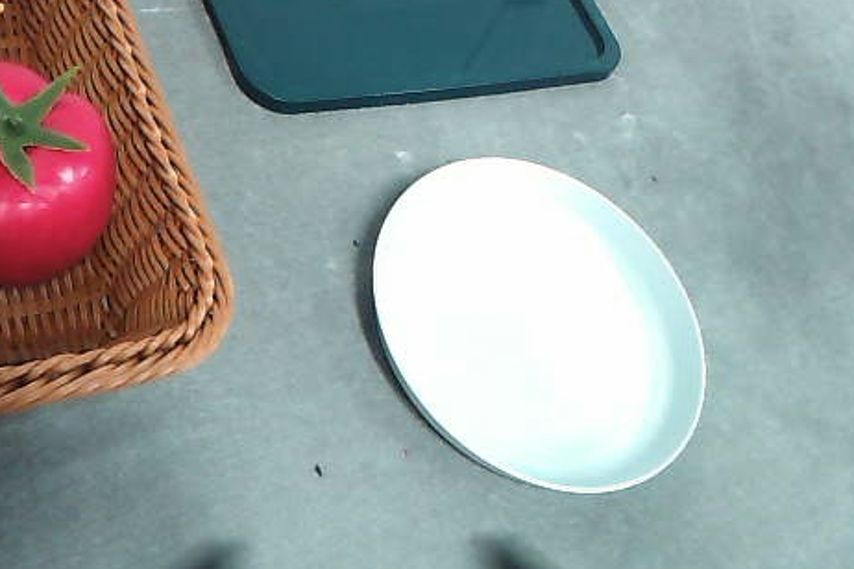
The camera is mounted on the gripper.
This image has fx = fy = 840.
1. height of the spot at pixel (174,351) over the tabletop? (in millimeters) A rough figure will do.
It's 59 mm up.
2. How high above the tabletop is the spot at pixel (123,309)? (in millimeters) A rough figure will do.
Its height is 16 mm.
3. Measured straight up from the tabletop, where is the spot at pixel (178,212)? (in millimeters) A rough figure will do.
It's 61 mm up.
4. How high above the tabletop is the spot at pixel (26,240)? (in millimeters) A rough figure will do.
It's 62 mm up.
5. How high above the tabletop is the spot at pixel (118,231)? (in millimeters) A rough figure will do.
It's 27 mm up.
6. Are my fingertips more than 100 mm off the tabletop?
Yes
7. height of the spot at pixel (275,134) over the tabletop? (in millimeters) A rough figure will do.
Its height is 0 mm.
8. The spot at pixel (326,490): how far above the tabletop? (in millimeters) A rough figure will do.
Its height is 0 mm.
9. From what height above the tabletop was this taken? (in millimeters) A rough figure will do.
It's 329 mm up.
